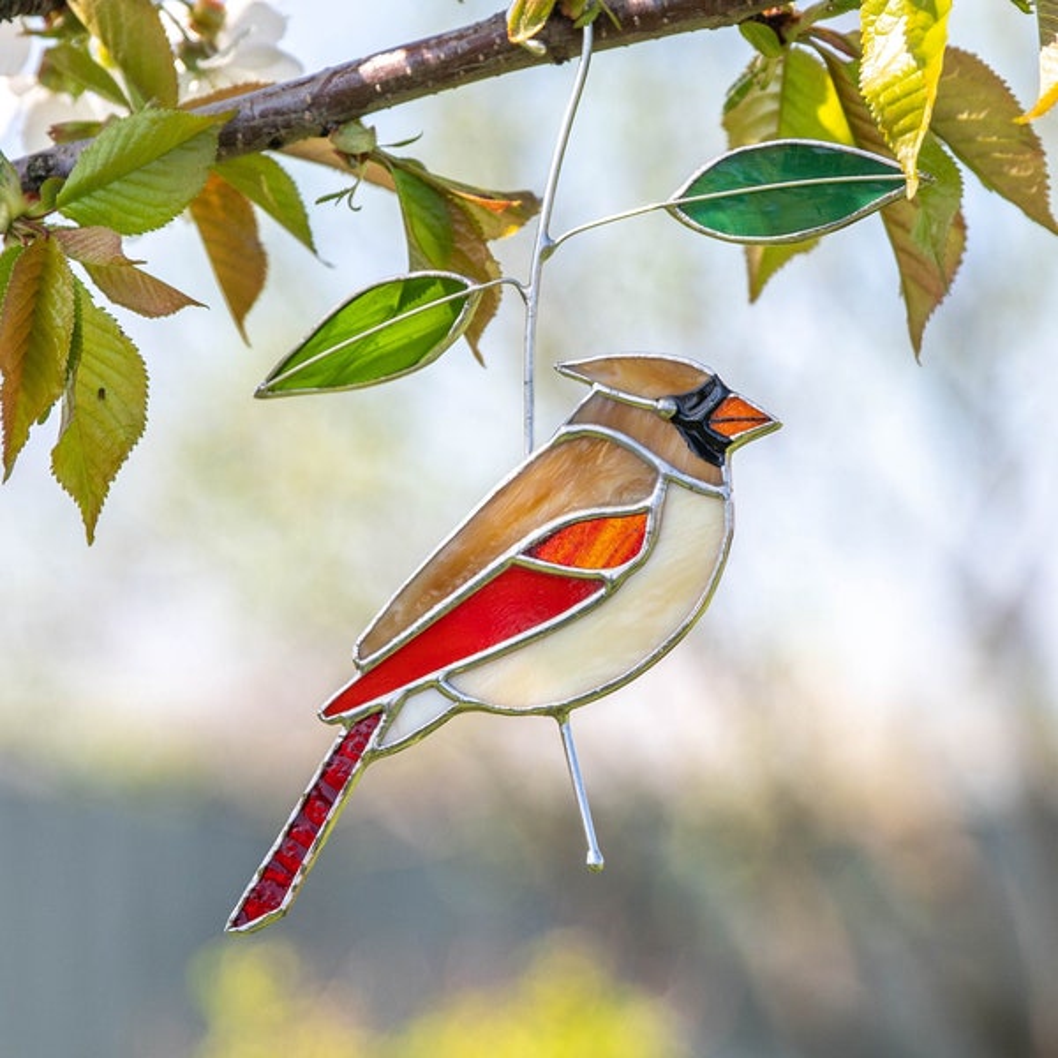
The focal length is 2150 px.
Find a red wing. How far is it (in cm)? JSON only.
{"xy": [505, 607], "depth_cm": 54.1}
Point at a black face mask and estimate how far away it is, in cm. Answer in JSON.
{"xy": [699, 420], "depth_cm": 55.3}
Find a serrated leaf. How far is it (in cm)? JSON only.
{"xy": [910, 216], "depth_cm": 62.2}
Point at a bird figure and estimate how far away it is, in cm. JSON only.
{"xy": [543, 588], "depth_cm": 54.3}
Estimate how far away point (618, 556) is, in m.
0.548
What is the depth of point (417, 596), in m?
0.540
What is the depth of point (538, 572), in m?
0.542
